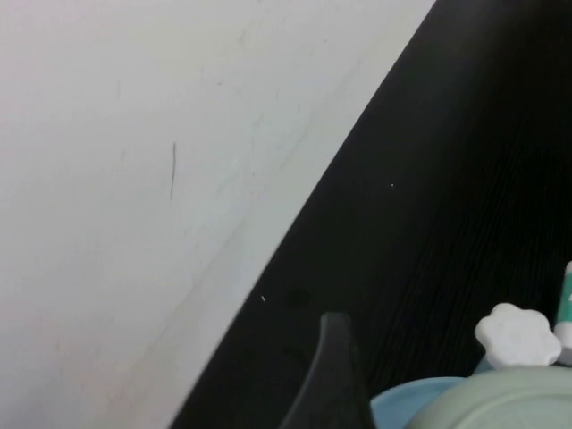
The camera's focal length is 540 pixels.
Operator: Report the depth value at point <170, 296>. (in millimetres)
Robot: Depth: 287 millimetres.
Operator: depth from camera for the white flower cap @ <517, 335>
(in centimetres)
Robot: It's 21.7 centimetres away.
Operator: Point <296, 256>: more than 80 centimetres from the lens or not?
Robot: No
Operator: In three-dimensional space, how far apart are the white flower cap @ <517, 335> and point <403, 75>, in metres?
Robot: Roughly 0.407 metres.
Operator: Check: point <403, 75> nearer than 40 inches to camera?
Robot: Yes
